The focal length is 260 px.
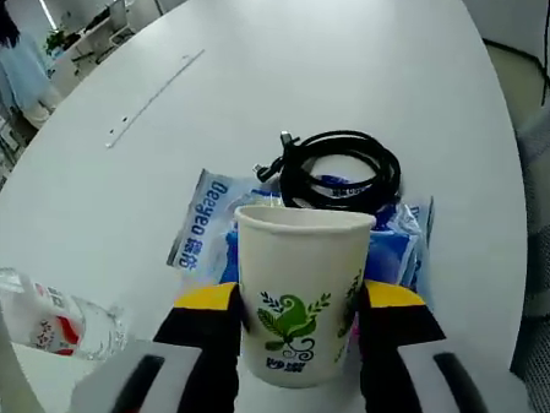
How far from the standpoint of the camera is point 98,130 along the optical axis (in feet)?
1.347

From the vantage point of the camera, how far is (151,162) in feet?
1.033

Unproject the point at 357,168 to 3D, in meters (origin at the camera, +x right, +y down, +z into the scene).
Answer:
(0.078, -0.035, 0.237)

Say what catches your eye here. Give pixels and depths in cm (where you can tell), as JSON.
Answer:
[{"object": "coiled black cable", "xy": [337, 167]}, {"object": "large white oval table", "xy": [304, 39], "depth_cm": 39.1}]

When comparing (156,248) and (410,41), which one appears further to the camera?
(410,41)

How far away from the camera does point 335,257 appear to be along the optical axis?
83mm

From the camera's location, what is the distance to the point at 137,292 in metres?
0.227

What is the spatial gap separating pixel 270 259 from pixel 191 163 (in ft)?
0.783

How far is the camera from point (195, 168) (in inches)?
11.36

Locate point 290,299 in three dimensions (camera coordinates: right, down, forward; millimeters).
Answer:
(5, 33, 88)

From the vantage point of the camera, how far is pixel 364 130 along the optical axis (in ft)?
0.847

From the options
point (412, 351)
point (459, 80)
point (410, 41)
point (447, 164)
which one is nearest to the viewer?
point (412, 351)

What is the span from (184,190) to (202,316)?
0.214 meters

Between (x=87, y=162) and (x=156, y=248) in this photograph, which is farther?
(x=87, y=162)

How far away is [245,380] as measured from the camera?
0.554 ft

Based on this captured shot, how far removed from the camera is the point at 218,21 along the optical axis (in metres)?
0.559

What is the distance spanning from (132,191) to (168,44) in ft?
1.632

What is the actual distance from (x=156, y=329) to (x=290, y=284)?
18.9 cm
